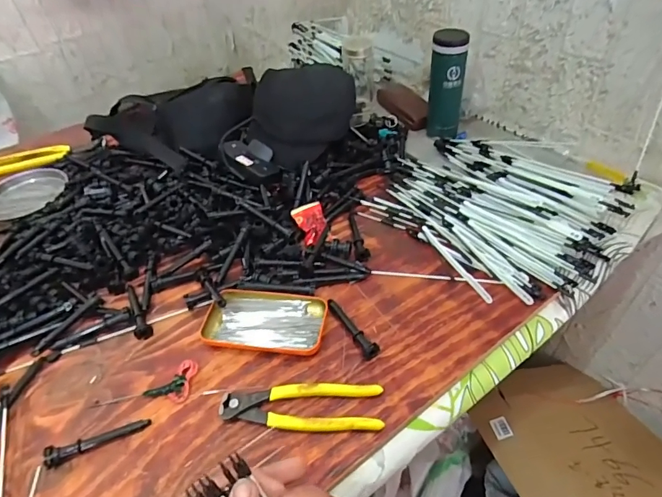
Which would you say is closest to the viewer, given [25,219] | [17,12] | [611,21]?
[611,21]

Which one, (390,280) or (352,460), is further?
(390,280)

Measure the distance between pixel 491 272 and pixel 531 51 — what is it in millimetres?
438

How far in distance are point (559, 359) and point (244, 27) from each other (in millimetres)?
1539

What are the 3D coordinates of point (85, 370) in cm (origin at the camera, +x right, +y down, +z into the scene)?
(-28.6, 14.2, 50.7)

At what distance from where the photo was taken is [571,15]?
2.108ft

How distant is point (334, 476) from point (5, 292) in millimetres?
483

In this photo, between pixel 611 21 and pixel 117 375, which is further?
pixel 611 21

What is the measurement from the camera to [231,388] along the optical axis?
471mm

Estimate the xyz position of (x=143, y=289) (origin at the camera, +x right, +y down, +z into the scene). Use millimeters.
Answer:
(-247, 55, 571)

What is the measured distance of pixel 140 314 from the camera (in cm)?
54.3

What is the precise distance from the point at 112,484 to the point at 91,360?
0.516 feet

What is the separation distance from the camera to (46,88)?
162.9cm

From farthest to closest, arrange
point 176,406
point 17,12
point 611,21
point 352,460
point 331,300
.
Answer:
point 17,12 → point 611,21 → point 331,300 → point 176,406 → point 352,460

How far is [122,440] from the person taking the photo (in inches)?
17.41

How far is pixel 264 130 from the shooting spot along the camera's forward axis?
0.72m

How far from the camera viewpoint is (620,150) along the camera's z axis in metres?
0.67

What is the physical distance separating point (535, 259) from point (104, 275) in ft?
1.90

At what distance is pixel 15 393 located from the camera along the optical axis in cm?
48.5

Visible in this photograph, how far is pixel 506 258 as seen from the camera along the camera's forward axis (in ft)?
1.80

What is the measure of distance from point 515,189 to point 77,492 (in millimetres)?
654

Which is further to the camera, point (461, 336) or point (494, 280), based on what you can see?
point (494, 280)

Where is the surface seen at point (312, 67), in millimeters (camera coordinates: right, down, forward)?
(-30, -305, 712)
